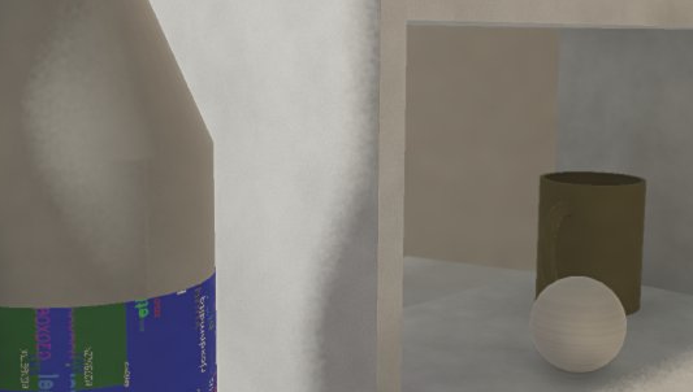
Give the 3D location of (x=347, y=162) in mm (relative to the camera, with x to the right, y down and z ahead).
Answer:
(1, -13, 393)

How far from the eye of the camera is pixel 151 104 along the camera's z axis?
26.7 cm

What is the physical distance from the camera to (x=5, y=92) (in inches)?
10.11

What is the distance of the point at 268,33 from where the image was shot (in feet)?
1.371

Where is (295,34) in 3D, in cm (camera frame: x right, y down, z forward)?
(-2.0, -6.3, 40.6)

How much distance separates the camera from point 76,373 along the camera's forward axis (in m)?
0.261

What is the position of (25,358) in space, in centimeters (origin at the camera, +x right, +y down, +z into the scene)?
(-7.9, 4.0, 25.9)

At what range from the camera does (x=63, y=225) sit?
0.254 metres

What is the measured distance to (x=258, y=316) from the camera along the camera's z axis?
17.40 inches

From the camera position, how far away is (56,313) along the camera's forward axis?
0.258 metres

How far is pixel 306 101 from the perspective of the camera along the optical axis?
40.6cm

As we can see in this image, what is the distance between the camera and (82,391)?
0.262 metres
